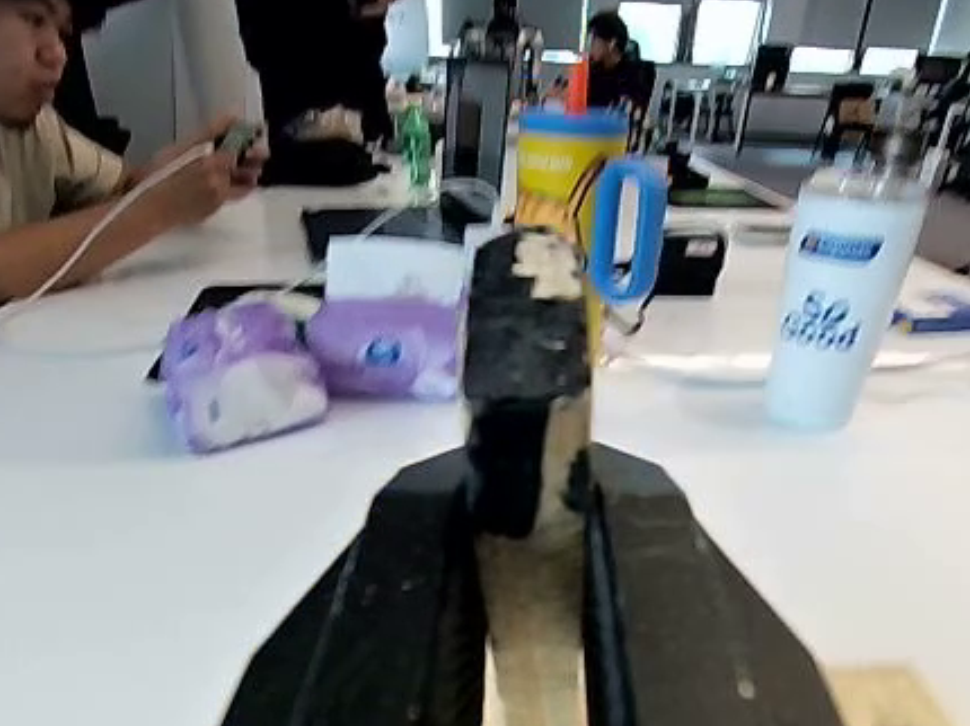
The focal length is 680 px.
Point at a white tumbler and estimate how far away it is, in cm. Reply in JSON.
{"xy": [858, 222], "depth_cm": 45.8}
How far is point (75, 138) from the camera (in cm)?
100.4
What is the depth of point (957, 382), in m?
0.618
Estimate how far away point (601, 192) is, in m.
0.490
